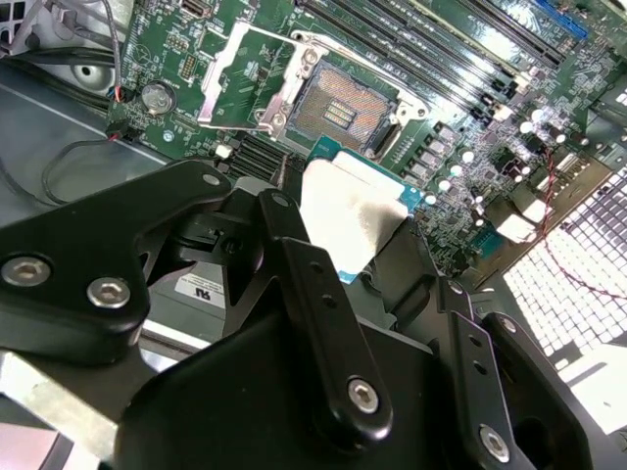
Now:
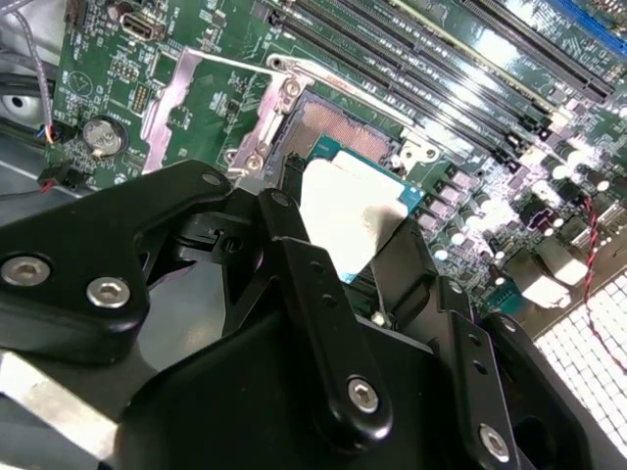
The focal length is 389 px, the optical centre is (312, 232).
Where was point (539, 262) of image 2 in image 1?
[512, 207]
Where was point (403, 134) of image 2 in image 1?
[398, 96]
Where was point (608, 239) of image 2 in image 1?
[567, 184]
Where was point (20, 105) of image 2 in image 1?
[88, 73]
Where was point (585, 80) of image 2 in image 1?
[542, 50]
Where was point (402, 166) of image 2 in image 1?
[398, 123]
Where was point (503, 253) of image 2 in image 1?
[481, 197]
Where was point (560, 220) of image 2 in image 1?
[527, 168]
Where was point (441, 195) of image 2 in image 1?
[430, 147]
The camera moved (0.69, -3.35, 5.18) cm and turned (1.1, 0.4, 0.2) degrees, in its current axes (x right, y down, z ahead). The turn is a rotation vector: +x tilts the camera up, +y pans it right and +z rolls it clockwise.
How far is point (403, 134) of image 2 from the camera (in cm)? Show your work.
Same point in image 1: (398, 96)
Lens distortion: small
With the camera's turn undone = (398, 96) rotated by (-1.1, -0.4, -0.2) degrees = (394, 104)
Parallax in y = 104 - 134 = -30 px
Pixels from centre = 104 - 232 = -128 px
Depth = (focal length * move down - pixels from centre * move ahead) / parallax = (389 * (-3.35) - (-128) * 5.18) / (-30) = (-1303.15 - (-663.04)) / (-30) = -640.11 / (-30) = 21.3 cm
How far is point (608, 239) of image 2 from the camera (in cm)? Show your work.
Same point in image 1: (567, 184)
Lens distortion: small
With the camera's turn undone = (567, 184) rotated by (-1.1, -0.4, -0.2) degrees = (562, 191)
Parallax in y = 191 - 239 = -48 px
Pixels from centre = 191 - 232 = -41 px
Depth = (focal length * move down - pixels from centre * move ahead) / parallax = (389 * (-3.35) - (-41) * 5.18) / (-48) = (-1303.15 - (-212.38)) / (-48) = -1090.77 / (-48) = 22.7 cm
